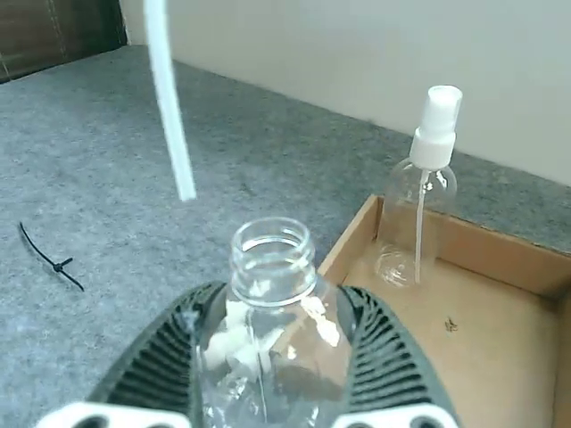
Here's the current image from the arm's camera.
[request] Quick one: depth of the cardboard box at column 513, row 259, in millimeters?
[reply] It's 281 millimeters away.
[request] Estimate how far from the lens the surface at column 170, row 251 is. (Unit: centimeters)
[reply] About 31.4 centimeters from the camera.
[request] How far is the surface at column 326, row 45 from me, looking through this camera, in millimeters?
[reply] Approximately 472 millimeters.
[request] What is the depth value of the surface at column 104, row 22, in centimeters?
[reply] 64.7 centimeters from the camera.
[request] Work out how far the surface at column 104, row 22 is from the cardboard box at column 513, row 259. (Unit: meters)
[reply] They're about 0.677 meters apart.
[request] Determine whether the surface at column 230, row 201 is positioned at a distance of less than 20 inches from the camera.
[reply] yes
